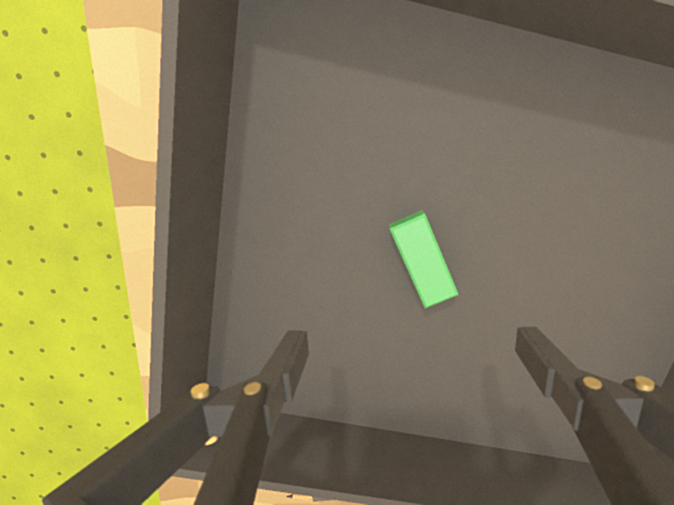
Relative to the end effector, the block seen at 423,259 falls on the right.
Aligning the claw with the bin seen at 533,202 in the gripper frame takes 7.4 centimeters right and 4.4 centimeters up.
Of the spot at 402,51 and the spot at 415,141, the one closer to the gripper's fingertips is the spot at 415,141.
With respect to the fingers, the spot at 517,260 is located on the right.
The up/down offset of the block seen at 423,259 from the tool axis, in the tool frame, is 1.6 centimeters up.
